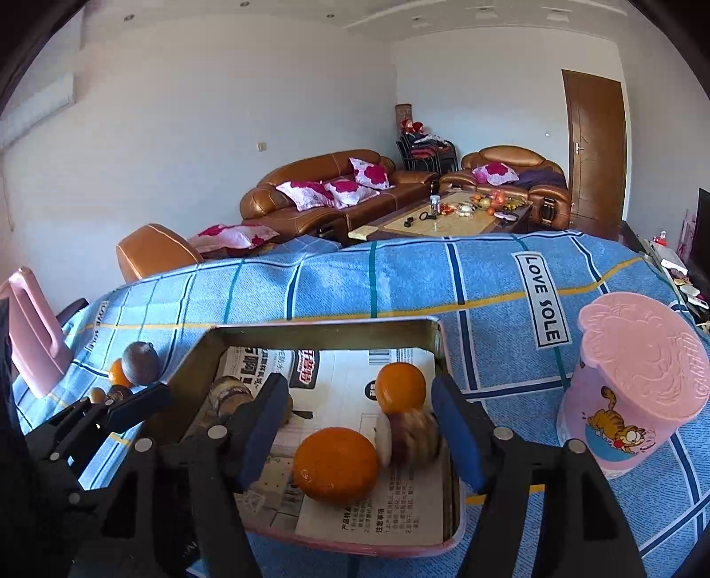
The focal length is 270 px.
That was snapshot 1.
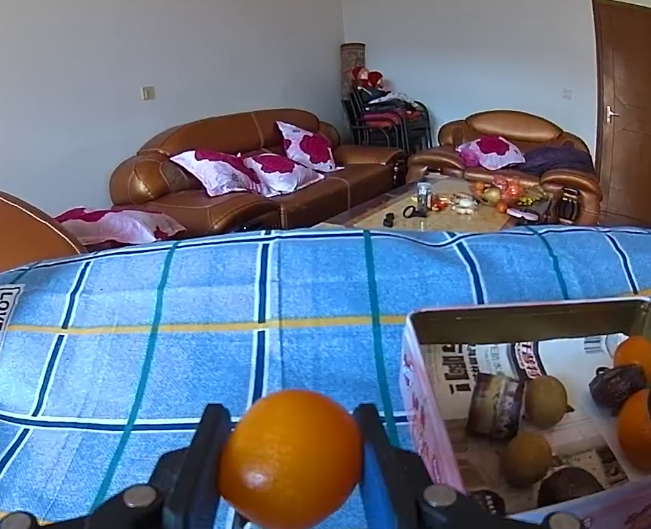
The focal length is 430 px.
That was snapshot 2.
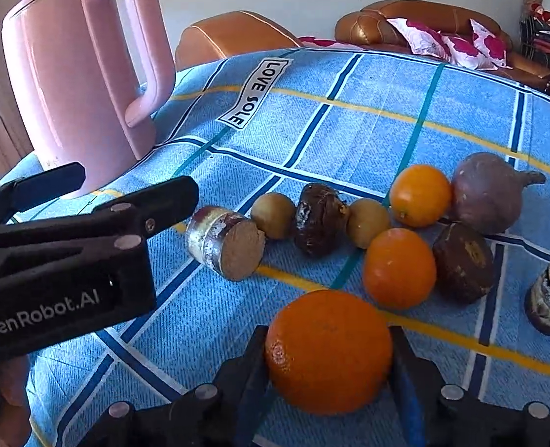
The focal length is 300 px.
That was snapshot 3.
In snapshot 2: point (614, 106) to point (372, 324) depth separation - 109.9 in
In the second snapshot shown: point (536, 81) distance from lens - 132.3 in
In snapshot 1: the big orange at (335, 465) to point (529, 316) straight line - 7.3 in
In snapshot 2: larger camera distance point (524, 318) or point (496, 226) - point (496, 226)
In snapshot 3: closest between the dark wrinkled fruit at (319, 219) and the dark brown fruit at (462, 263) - the dark brown fruit
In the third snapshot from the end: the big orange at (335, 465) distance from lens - 4.7 in
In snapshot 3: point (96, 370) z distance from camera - 4.8 in
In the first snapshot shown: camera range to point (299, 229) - 70.4 in
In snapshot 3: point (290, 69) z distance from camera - 10.6 in
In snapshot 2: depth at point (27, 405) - 9.0 in
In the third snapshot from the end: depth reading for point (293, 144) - 96.9 in
